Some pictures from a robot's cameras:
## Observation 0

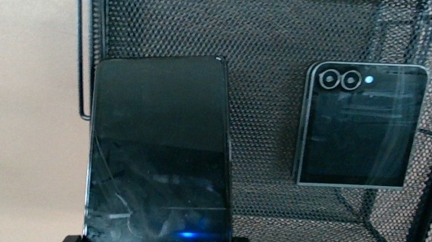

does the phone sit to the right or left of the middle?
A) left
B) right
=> B
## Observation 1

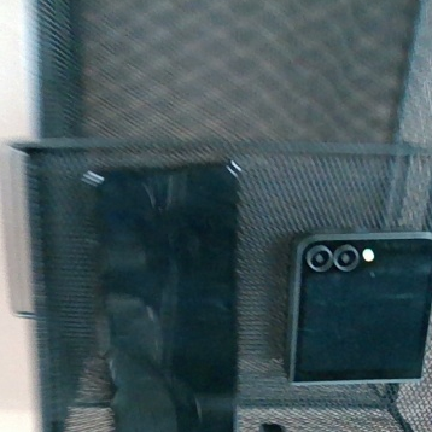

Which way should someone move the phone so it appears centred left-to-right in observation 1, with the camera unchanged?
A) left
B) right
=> A
